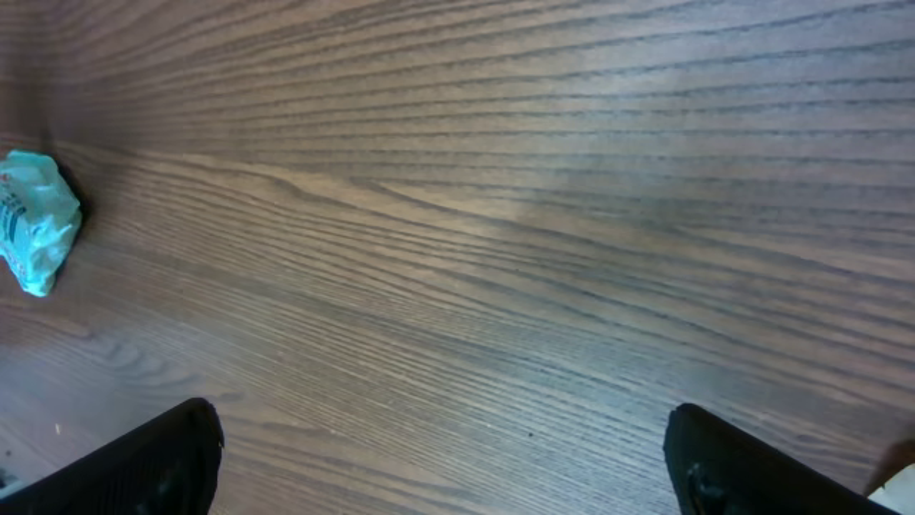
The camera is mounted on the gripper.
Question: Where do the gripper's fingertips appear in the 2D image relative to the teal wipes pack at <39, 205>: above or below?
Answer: Below

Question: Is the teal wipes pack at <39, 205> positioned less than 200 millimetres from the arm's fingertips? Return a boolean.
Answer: False

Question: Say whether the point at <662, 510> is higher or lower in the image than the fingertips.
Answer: Lower

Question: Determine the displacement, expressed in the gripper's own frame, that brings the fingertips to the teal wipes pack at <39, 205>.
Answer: Left: 307 millimetres, down: 36 millimetres, forward: 249 millimetres

